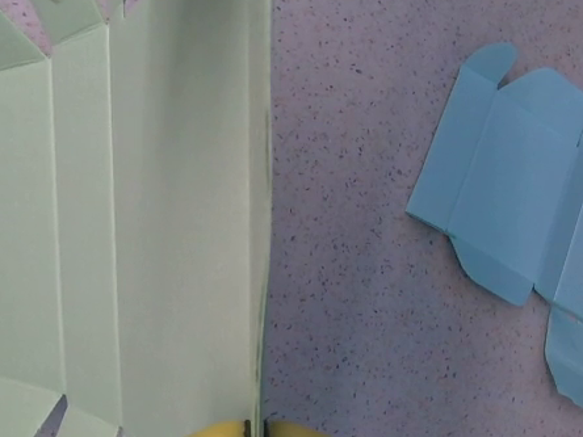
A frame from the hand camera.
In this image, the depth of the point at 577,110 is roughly 48.4cm.
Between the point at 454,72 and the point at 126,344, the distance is 39.1cm.
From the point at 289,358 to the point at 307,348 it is 1.6cm.
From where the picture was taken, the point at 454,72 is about 46.1cm away.
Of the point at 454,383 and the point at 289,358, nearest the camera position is the point at 289,358.
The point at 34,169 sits 19.5cm from the camera.
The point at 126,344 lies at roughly 16.4cm from the camera.
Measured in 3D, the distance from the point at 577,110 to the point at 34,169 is 46.3cm.
